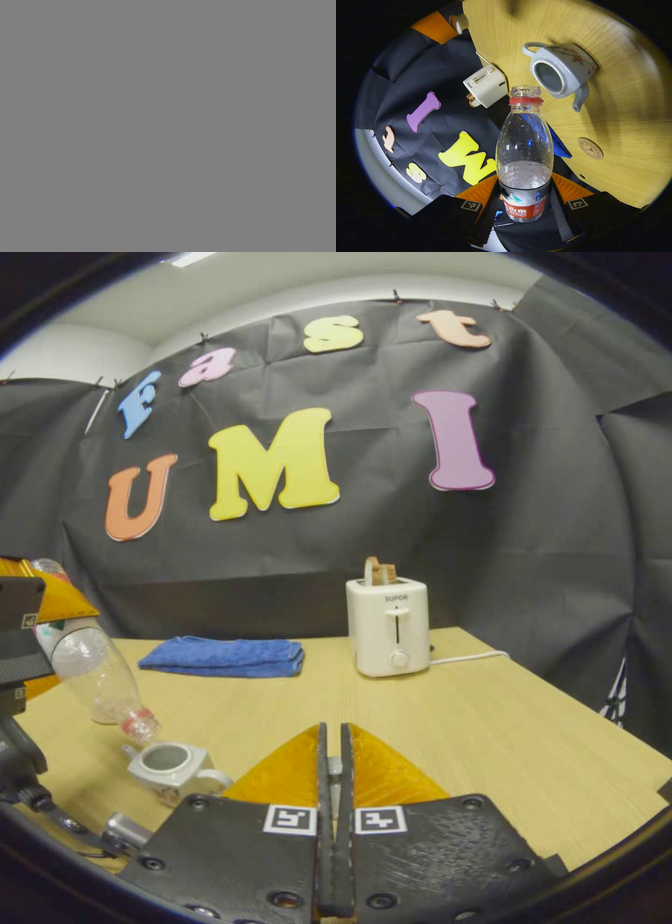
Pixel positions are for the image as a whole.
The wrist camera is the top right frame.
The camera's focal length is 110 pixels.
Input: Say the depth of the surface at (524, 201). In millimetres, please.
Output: around 89 mm
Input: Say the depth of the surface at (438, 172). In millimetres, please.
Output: around 659 mm
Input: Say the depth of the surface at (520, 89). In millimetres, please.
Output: around 95 mm
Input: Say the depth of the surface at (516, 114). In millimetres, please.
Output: around 99 mm
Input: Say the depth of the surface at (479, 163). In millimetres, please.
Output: around 619 mm
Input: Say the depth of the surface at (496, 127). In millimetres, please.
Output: around 602 mm
